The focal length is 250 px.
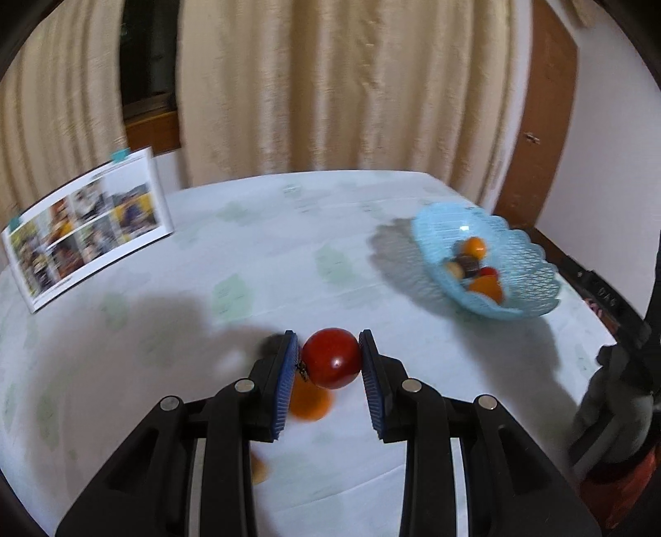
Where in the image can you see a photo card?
(88, 225)

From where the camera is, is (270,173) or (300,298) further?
(270,173)

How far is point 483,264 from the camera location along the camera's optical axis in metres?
0.318

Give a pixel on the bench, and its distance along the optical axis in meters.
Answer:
(231,264), 0.287 meters

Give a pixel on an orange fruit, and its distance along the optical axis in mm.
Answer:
(310, 403), 150 mm

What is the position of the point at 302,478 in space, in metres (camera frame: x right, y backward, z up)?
(-0.017, -0.131, -0.141)

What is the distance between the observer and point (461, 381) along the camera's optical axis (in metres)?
0.191

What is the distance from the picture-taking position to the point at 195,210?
38.0cm

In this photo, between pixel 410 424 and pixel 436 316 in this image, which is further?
pixel 436 316

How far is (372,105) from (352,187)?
310 mm

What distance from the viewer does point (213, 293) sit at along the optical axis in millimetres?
252

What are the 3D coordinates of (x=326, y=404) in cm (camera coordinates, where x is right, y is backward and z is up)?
(-0.1, -15.5, -8.8)

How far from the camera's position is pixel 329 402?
0.156 m

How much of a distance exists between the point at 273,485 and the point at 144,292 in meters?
0.247

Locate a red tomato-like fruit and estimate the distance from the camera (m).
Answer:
(331, 357), 0.105 m

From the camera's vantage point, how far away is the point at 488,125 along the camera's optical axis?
71.1 cm

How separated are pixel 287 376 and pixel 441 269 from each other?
0.182 metres

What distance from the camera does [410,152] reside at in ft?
2.533

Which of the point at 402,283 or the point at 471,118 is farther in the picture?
the point at 471,118

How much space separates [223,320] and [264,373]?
0.523ft

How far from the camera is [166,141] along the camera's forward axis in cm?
52.5
